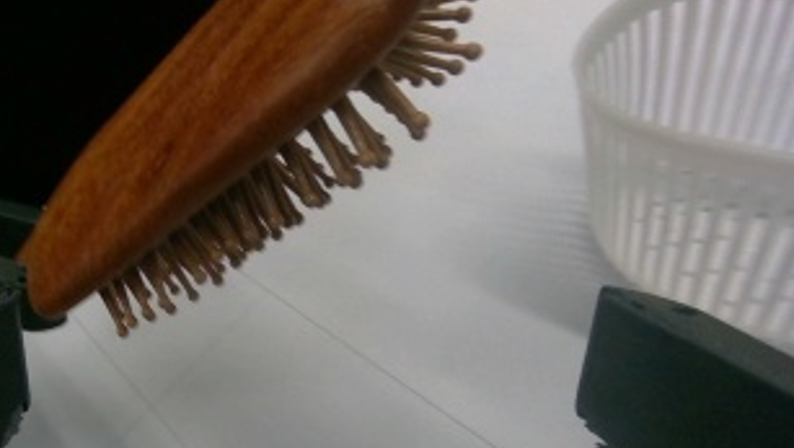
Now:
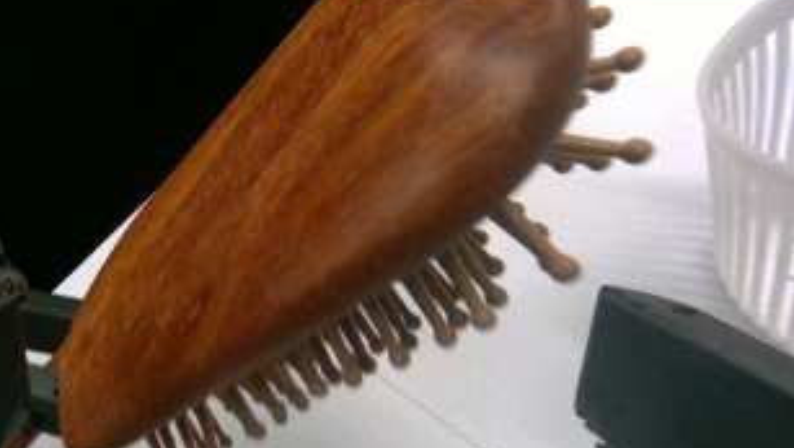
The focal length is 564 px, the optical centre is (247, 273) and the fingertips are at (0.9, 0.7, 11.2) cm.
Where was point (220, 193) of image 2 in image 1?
[184, 77]
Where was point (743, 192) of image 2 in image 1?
[616, 155]
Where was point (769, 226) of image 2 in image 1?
[637, 189]
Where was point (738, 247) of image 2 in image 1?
[611, 207]
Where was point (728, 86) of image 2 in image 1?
[602, 60]
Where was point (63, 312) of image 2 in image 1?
[27, 217]
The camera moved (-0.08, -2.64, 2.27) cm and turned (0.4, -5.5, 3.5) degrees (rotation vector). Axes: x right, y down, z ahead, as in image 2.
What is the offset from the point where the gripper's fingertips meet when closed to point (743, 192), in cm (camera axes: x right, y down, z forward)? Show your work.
Same point in image 1: (616, 155)
Lens distortion: small
Without the rotation = (616, 155) rotated by (-0.4, 5.5, -3.5) degrees = (689, 125)
Shift in y = 125 − 192 = -67 px
Pixels from centre = 125 − 273 = -148 px
Depth = (focal length × move down − pixels from centre × move ahead) ÷ shift = (564 × (-2.64) − (-148) × 2.27) ÷ (-67) = (-1488.96 − (-335.96)) ÷ (-67) = -1153 ÷ (-67) = 17.2 cm
Right of the camera ≈ 15.3 cm
Down from the camera ≈ -2.5 cm
Offset = (right, down, depth) − fingertips = (15.3, -2.5, 17.2) − (0.9, 0.7, 11.2) = (14.4, -3.2, 6.0) cm
Is that point where the fingertips would close? no
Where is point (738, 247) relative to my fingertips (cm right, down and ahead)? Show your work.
Same point in image 1: (611, 207)
Lens distortion: small
Without the rotation = (611, 207) rotated by (-0.4, 5.5, -3.5) degrees = (687, 181)
Shift in y = 181 − 247 = -66 px
Pixels from centre = 181 − 273 = -92 px
Depth = (focal length × move down − pixels from centre × move ahead) ÷ shift = (564 × (-2.64) − (-92) × 2.27) ÷ (-66) = (-1488.96 − (-208.84)) ÷ (-66) = -1280.12 ÷ (-66) = 19.4 cm
Right of the camera ≈ 17.1 cm
Down from the camera ≈ -0.9 cm
Offset = (right, down, depth) − fingertips = (17.1, -0.9, 19.4) − (0.9, 0.7, 11.2) = (16.2, -1.6, 8.2) cm
Is that point where the fingertips would close? no
